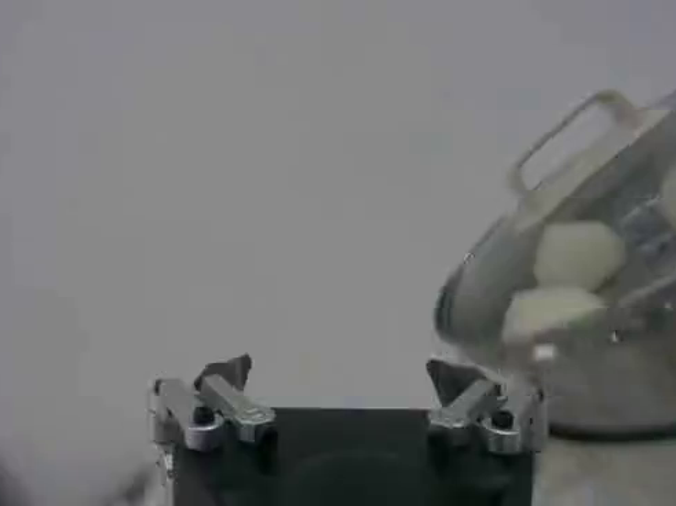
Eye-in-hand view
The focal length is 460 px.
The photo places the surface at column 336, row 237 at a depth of 643 mm.
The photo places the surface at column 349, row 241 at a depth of 643 mm.
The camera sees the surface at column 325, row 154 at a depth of 627 mm.
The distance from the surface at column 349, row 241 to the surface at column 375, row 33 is 278 mm.
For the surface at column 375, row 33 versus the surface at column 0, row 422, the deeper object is the surface at column 0, row 422.
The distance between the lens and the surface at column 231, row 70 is 620 mm.
